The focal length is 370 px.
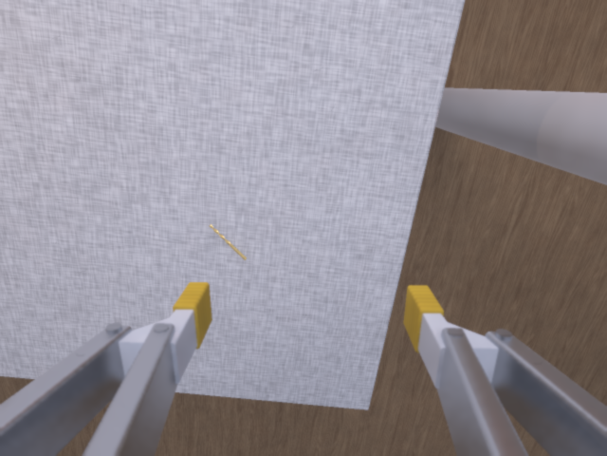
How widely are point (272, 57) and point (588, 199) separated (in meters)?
1.112

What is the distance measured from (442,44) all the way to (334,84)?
0.099 meters

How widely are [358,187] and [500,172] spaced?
82.8cm

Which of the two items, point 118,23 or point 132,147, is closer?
point 118,23

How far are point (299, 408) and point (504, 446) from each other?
141.3 centimetres

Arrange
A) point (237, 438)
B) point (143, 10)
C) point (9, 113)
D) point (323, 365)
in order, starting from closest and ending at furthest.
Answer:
1. point (143, 10)
2. point (9, 113)
3. point (323, 365)
4. point (237, 438)

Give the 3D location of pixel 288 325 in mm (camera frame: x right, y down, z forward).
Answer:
(-17, 114, 430)

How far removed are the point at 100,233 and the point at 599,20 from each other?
1170mm

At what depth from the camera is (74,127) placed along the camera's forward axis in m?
0.350

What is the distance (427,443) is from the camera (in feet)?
4.621

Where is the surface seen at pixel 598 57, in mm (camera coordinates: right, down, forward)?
(736, -424, 917)

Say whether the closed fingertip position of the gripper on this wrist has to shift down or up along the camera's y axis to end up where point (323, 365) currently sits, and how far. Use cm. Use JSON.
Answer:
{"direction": "down", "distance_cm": 13.7}

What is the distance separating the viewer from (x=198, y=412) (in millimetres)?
1361

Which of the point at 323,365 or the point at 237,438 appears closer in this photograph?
the point at 323,365

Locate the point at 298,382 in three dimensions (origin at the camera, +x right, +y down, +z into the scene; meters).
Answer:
(-0.007, 0.193, 0.461)

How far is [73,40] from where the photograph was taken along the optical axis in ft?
1.059

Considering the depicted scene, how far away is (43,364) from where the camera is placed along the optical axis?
454mm

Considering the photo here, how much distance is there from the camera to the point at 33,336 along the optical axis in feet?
1.440

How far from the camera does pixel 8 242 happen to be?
394 mm

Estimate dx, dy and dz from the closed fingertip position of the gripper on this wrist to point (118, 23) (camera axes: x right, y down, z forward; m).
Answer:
(-0.162, -0.207, 0.166)

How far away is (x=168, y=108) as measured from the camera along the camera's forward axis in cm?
34.3

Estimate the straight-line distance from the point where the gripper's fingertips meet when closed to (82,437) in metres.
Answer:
1.707

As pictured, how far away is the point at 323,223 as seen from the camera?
383 millimetres

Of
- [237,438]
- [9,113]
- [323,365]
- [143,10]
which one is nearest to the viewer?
[143,10]

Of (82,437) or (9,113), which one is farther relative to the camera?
(82,437)

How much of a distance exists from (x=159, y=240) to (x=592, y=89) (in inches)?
43.84
